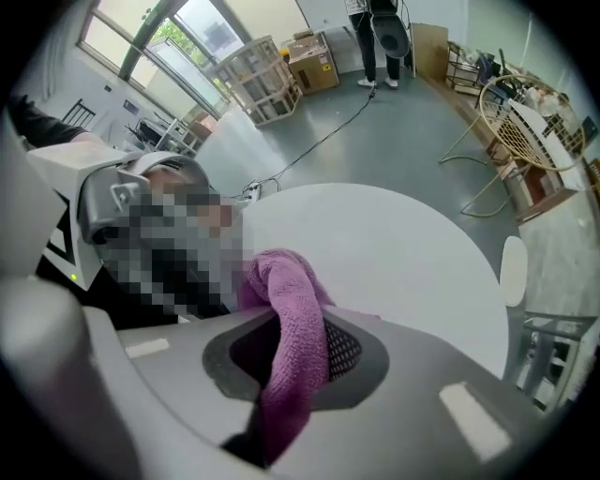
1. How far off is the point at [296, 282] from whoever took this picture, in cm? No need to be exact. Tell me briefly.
The distance from the camera to the point at [296, 282] is 8 cm.
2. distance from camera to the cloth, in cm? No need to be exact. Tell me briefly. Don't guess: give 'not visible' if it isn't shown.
In this image, the depth of the cloth is roughly 9 cm.
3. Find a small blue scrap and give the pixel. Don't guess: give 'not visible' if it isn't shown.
not visible
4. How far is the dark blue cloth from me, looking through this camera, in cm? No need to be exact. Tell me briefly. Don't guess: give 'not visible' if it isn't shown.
not visible
